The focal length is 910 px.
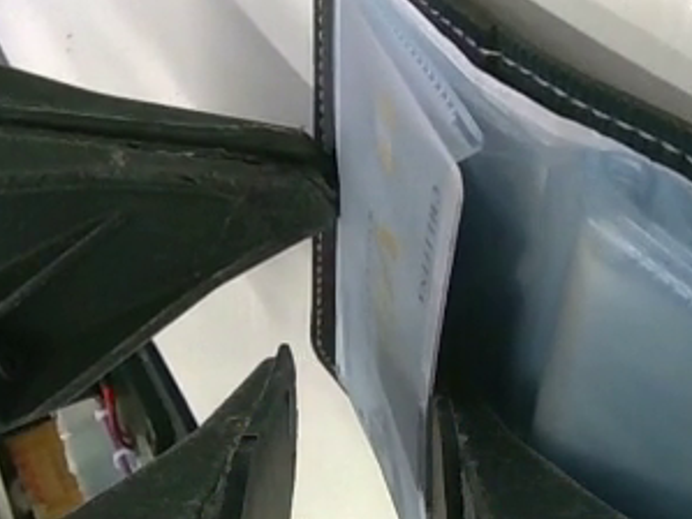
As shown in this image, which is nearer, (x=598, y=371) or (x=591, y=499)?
(x=591, y=499)

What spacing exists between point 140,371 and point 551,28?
0.354m

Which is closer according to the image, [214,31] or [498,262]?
[498,262]

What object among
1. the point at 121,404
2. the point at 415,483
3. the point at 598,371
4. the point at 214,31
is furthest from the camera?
the point at 121,404

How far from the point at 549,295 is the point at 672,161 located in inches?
1.14

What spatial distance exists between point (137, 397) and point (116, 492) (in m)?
0.349

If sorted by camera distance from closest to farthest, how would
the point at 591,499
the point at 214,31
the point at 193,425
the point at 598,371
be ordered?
the point at 591,499
the point at 598,371
the point at 214,31
the point at 193,425

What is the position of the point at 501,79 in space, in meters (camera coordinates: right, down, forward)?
(0.020, -0.023, 0.114)

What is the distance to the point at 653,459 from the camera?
10.7 centimetres

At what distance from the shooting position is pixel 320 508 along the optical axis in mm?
250

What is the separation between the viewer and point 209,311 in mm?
294

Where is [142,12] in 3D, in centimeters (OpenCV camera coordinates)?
(-5.8, -7.1, 26.4)

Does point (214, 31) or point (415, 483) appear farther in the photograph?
point (214, 31)

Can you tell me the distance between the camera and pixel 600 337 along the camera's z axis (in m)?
0.109

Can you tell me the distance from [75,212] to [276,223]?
34 mm

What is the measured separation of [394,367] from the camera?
15.8cm

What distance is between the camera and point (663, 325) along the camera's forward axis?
99 mm

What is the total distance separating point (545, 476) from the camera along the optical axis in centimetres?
9.3

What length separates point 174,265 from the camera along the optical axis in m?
0.169

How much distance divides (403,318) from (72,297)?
0.215ft

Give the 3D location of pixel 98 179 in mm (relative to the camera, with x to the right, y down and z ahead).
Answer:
(-40, -13, 150)

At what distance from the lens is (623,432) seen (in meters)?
0.111
